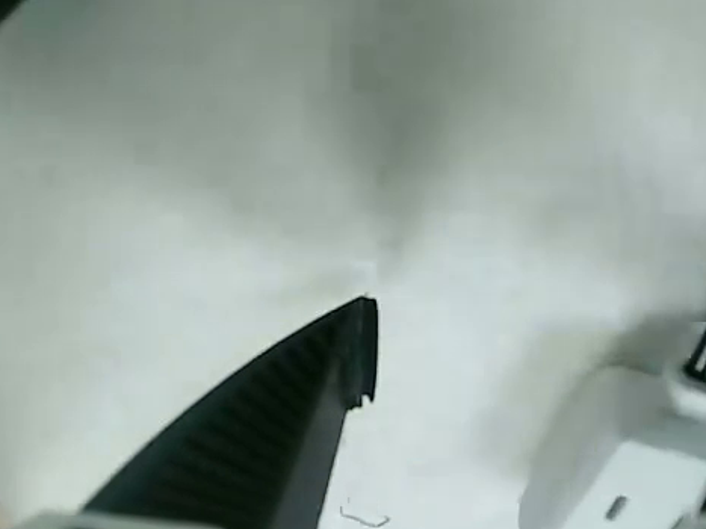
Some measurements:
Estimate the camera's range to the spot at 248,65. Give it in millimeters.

118

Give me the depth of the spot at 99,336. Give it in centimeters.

16.9

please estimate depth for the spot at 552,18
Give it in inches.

3.9

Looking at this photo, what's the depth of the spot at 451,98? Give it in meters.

0.111

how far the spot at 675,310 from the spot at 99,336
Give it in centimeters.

12.9

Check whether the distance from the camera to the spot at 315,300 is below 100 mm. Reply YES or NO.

NO

